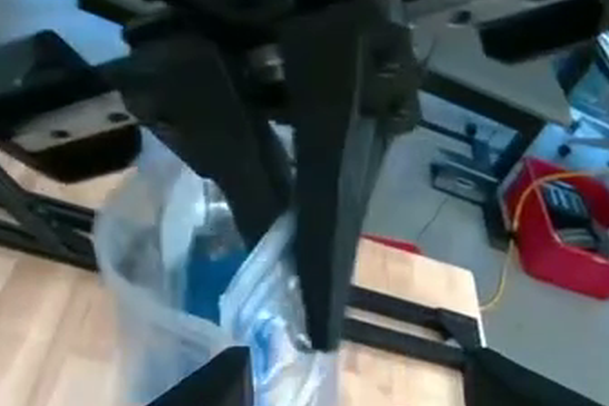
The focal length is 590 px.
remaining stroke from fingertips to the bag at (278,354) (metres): 0.026
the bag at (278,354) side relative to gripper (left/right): left
